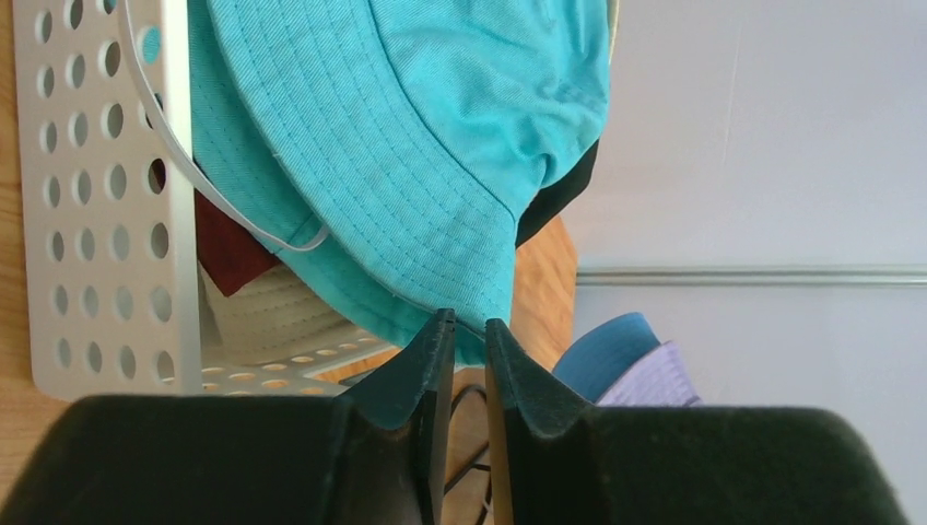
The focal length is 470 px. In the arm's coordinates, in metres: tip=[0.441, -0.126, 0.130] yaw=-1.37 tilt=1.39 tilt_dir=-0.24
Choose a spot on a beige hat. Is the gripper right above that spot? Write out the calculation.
Beige hat: pixel (273, 317)
Where the gripper would land: (385, 327)
Offset right in the image ≈ -0.004 m
Offset up in the image ≈ 0.004 m
Image right, in the arm's axes = (cos(yaw), sin(yaw)) = (cos(-1.37), sin(-1.37)) = (0.199, -0.980)
Image up, in the arm's axes = (-sin(yaw), cos(yaw)) = (0.980, 0.199)
Move = offset right · image right + offset up · image up = -0.004 · (0.199, -0.980) + 0.004 · (0.980, 0.199) = (0.003, 0.005) m
Target = tip + move = (0.441, -0.126) + (0.003, 0.005) = (0.444, -0.121) m
Distance to move = √(0.003² + 0.005²) = 0.006 m
Lined up (within 0.02 m)? 0.006 < 0.02, so yes
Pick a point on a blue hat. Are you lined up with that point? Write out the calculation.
Blue hat: pixel (612, 342)
Where the gripper would land: (385, 327)
Offset right in the image ≈ 0.261 m
Offset up in the image ≈ 0.012 m (measured parallel to the ground, though from here the point appears below the landing spot)
Image right, in the arm's axes = (cos(yaw), sin(yaw)) = (cos(-1.37), sin(-1.37)) = (0.199, -0.980)
Image up, in the arm's axes = (-sin(yaw), cos(yaw)) = (0.980, 0.199)
Move = offset right · image right + offset up · image up = 0.261 · (0.199, -0.980) + 0.012 · (0.980, 0.199) = (0.064, -0.253) m
Target = tip + move = (0.441, -0.126) + (0.064, -0.253) = (0.505, -0.379) m
Distance to move = √(0.064² + (-0.253)²) = 0.261 m
Lined up (within 0.02 m)? 0.261 ≥ 0.02, so no
